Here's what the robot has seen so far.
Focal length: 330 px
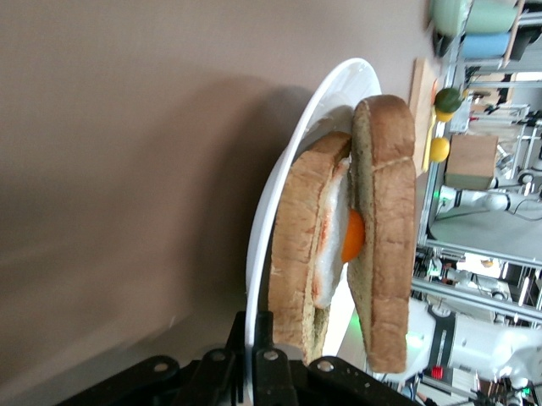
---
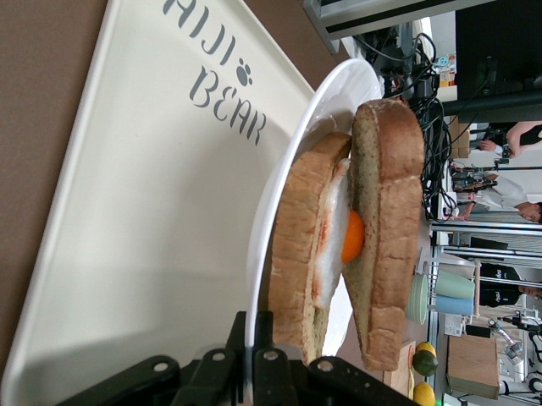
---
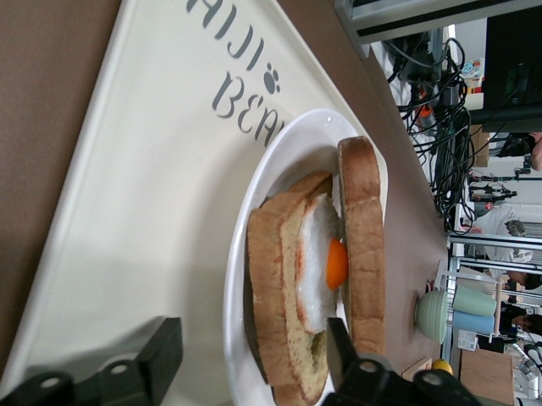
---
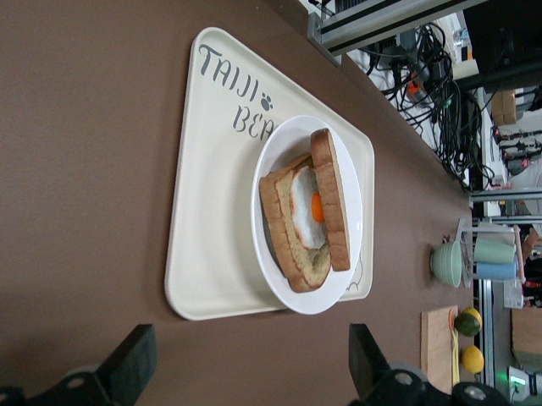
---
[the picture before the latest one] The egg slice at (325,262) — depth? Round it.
20cm
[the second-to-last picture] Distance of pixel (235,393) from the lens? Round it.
15cm
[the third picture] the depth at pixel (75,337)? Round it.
12cm
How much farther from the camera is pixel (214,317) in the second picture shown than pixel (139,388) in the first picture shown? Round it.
12cm
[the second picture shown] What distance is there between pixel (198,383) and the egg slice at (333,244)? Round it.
9cm
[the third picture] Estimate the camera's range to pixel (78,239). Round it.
12cm
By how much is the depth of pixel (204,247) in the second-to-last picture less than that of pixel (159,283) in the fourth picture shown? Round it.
8cm
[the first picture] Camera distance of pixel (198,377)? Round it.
10cm
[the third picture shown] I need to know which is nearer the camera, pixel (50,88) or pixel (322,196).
Pixel (50,88)
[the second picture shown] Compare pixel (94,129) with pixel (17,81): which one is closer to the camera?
Pixel (17,81)
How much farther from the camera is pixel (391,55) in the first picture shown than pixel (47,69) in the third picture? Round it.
32cm
